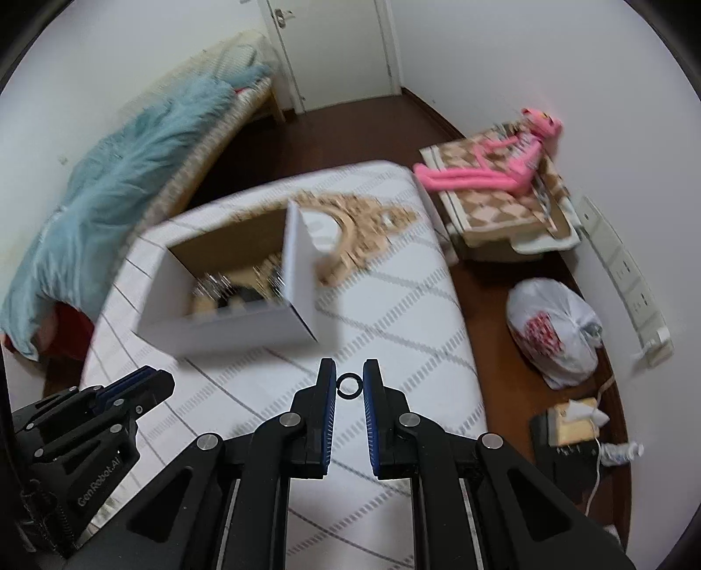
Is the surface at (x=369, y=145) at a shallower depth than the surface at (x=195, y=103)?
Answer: No
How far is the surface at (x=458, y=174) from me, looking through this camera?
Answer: Roughly 679 mm
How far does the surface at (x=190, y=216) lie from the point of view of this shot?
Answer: Roughly 436 mm
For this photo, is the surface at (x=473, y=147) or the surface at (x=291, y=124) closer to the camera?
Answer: The surface at (x=473, y=147)
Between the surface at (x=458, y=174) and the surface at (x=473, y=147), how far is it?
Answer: Roughly 178 mm
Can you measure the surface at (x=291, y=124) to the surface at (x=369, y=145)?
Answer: Roughly 925 mm
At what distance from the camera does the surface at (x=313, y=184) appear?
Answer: Roughly 391 mm
